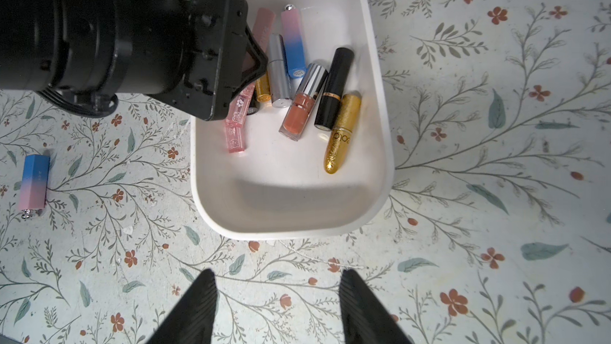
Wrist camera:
### Give the lateral move that would center the gripper on the lipstick at pixel (314, 78).
A) left by 3.2 cm
B) right by 3.2 cm
B

### The lipstick at pixel (314, 78) - up or down from the gripper axis in the wrist image?
A) up
B) down
A

### In this picture, how far from the camera is the lipstick at pixel (314, 78)?
A) 25.3 cm
B) 14.2 cm
A

